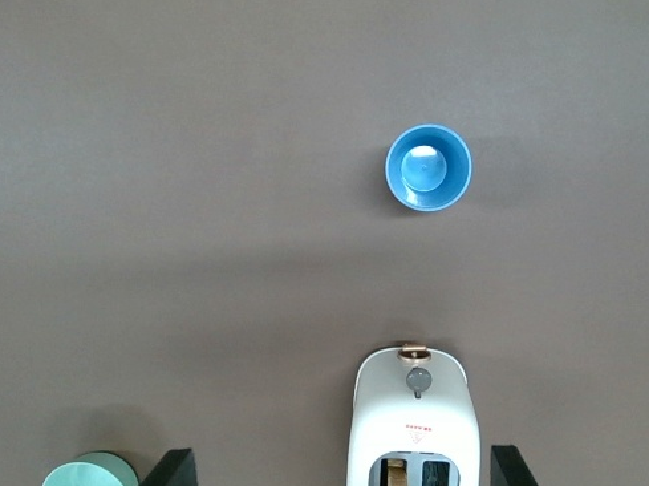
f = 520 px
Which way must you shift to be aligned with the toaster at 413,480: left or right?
right
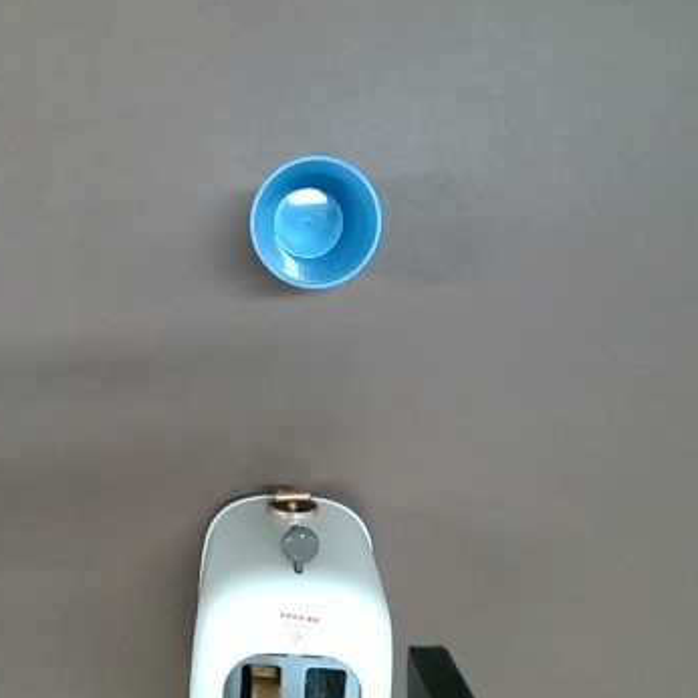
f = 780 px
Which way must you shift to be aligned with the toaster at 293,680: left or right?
right
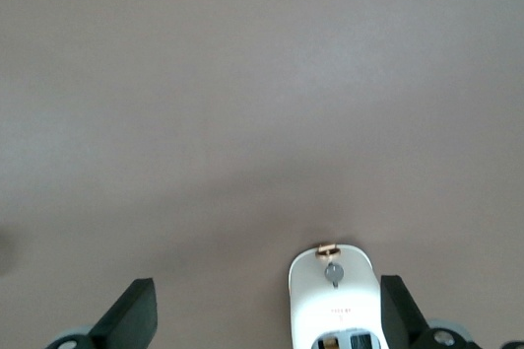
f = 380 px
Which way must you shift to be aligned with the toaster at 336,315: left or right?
right
